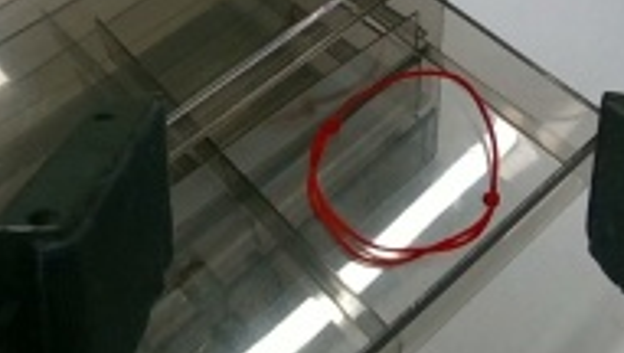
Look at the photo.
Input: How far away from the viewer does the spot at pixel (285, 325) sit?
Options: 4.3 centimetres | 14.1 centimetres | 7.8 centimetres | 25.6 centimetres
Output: 25.6 centimetres
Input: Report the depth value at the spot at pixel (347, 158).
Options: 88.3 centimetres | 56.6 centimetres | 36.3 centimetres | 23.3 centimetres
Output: 23.3 centimetres
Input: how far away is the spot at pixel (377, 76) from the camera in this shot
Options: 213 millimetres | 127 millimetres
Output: 213 millimetres
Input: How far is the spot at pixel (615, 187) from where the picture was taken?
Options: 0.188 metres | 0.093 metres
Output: 0.093 metres
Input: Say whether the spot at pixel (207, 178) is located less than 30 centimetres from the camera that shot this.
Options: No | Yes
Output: Yes
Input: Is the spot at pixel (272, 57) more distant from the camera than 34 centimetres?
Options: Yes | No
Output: No
